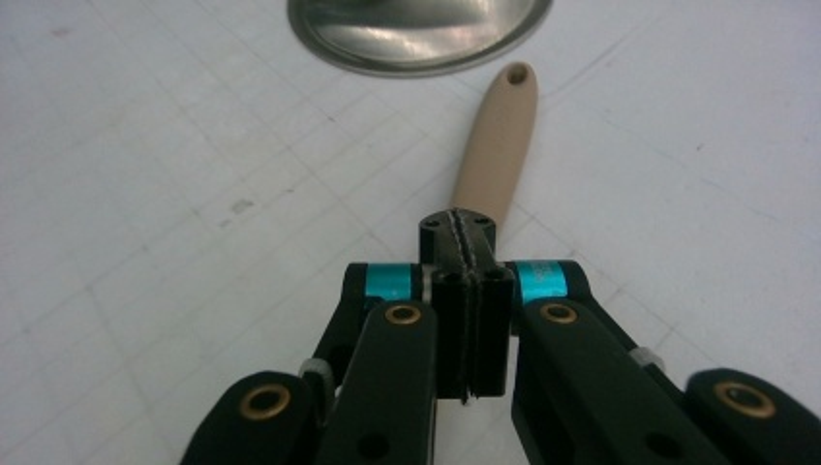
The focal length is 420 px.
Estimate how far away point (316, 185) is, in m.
0.175
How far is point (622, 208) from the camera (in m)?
0.157
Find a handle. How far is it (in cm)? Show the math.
Position in the image: (506, 117)
Edges: (473, 132), (526, 150)
Span in the image = √((526 - 473)² + (150 - 132)²) = 56 px
Actual span ≈ 2.2 cm
Distance from the camera = focal length × actual span / span in the image = 420 × 2.2 / 56 = 16.5 cm
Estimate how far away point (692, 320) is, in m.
0.135
